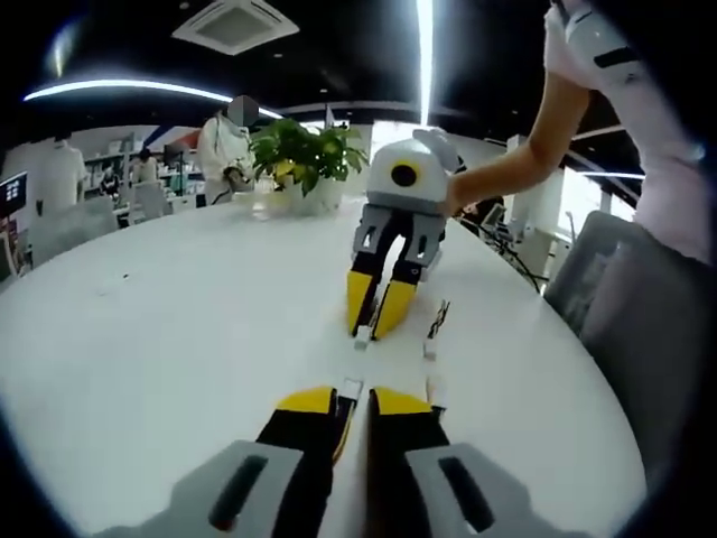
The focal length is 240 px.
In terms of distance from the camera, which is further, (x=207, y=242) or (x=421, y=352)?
(x=207, y=242)

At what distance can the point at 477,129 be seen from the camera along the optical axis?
3.967 metres

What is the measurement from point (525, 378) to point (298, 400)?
0.162 m

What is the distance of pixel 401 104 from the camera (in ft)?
12.677

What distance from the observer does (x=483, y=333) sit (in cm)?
19.1

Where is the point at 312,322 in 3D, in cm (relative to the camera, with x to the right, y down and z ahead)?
(-3.6, 3.6, 19.1)

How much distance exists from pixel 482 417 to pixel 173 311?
0.860 feet

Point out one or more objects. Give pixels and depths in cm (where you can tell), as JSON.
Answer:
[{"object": "spare cable", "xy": [437, 325]}, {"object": "leafy potted plant", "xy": [303, 157], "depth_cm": 59.4}, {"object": "broad white table", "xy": [168, 325], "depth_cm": 15.3}]

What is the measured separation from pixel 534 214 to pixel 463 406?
4.171m

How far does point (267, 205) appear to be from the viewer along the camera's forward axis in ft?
2.120

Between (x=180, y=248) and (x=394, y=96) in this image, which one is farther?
(x=394, y=96)

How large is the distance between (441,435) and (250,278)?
9.86 inches

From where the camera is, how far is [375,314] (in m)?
0.207

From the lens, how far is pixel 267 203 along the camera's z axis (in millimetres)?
643

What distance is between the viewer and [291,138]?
57.5cm

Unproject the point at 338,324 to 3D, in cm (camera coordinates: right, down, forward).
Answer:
(-1.4, 3.8, 19.2)

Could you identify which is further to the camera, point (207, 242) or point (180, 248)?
point (207, 242)

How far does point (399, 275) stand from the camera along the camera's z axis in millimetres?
186
